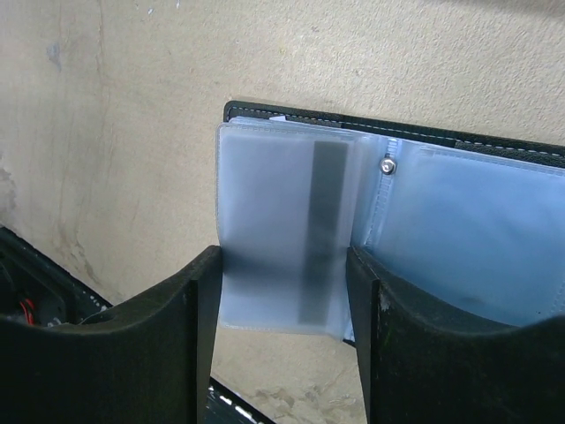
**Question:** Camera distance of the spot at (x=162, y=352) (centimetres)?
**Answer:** 7.4

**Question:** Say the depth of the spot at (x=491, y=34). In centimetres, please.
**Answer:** 10.7

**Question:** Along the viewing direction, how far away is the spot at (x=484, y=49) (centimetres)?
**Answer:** 10.9

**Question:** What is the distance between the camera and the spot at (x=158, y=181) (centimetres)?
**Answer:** 20.7

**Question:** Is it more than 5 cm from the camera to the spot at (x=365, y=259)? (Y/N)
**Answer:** Y.

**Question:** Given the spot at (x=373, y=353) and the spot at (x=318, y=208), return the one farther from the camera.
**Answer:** spot at (x=318, y=208)

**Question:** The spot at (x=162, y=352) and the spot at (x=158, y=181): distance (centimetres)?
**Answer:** 15.1

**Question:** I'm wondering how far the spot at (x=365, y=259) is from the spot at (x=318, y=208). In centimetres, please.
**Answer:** 2.7

